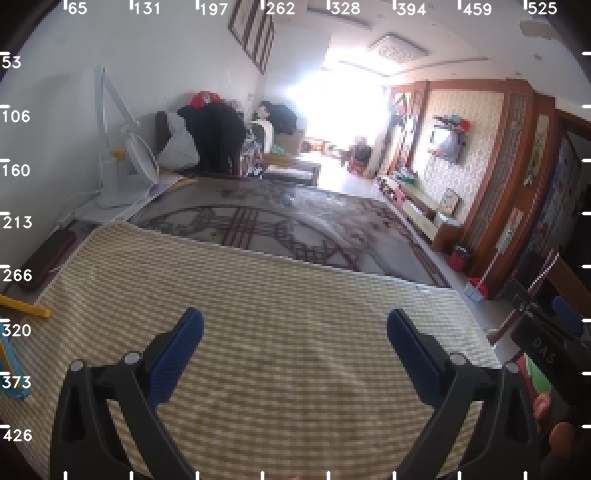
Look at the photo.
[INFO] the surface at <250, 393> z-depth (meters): 0.183
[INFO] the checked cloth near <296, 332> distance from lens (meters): 0.256
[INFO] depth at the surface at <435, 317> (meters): 0.315
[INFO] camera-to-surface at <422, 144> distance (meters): 3.135
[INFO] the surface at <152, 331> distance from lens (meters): 0.208
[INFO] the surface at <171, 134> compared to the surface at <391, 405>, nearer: surface at <391, 405>
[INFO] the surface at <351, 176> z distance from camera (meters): 4.337
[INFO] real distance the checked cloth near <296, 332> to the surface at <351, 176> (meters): 4.514
